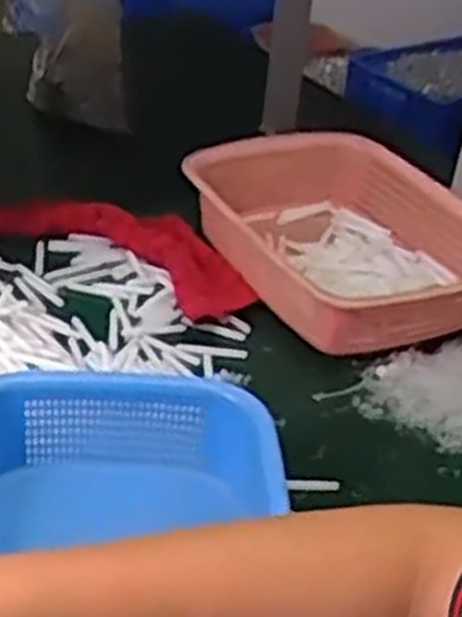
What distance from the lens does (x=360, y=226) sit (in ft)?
3.183

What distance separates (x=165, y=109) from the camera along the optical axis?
118.5 centimetres

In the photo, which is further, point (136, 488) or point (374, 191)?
point (374, 191)

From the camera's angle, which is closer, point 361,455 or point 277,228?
point 361,455

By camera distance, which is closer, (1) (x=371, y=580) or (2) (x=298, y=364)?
(1) (x=371, y=580)

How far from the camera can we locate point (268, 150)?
0.968 m

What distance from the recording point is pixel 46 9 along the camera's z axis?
117.1 cm

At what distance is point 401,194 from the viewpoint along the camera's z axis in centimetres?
94.2

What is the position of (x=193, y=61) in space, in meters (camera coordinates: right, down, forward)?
(-0.045, -0.277, 1.156)

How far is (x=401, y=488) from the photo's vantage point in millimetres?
687

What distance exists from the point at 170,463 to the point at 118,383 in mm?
69

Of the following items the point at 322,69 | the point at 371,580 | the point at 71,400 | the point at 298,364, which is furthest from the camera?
the point at 322,69

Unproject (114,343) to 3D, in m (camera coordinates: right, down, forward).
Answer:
(-0.096, 0.030, 0.798)

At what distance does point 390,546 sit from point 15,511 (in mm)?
325

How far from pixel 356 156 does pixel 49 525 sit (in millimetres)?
506

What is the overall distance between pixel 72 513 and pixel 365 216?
46.8cm

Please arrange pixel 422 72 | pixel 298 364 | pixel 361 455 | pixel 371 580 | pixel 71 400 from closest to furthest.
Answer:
1. pixel 371 580
2. pixel 71 400
3. pixel 361 455
4. pixel 298 364
5. pixel 422 72

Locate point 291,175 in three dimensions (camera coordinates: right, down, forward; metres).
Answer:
(0.059, -0.127, 0.982)

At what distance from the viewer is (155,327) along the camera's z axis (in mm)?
819

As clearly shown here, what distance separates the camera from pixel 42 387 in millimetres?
617

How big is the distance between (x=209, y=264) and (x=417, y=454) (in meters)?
0.276

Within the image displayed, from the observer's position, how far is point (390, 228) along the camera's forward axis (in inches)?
37.62

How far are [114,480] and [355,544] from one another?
293mm
